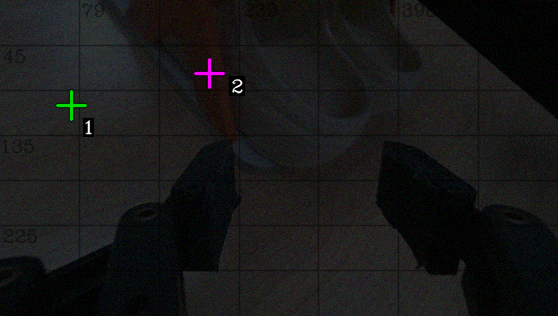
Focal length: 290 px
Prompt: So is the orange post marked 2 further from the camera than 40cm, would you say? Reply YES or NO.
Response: NO

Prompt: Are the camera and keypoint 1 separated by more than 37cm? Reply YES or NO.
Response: NO

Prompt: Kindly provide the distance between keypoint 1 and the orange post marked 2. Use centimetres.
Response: 9.6cm

